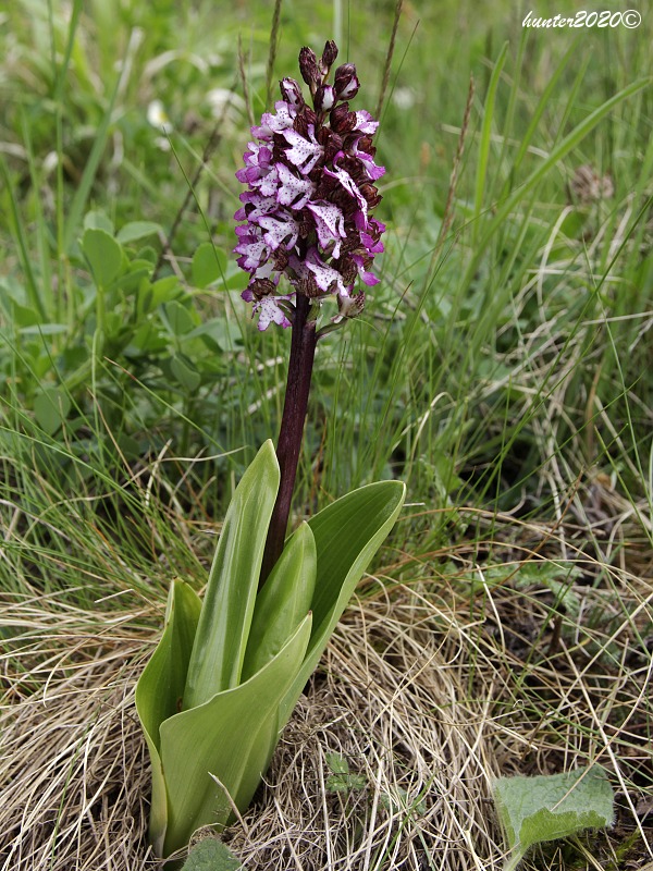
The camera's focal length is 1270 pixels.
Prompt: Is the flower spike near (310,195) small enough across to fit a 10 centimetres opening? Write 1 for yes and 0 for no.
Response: 1

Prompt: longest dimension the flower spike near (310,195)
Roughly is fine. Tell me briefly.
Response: It measures roughly 10 centimetres.

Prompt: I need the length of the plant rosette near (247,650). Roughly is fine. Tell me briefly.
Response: 16 centimetres, roughly.

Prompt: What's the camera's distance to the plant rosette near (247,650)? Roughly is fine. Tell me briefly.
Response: 48 centimetres, roughly.

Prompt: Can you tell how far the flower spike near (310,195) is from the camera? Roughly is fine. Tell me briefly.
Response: Maybe 44 centimetres.

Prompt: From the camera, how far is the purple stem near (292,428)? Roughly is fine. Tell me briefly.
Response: Around 48 centimetres.

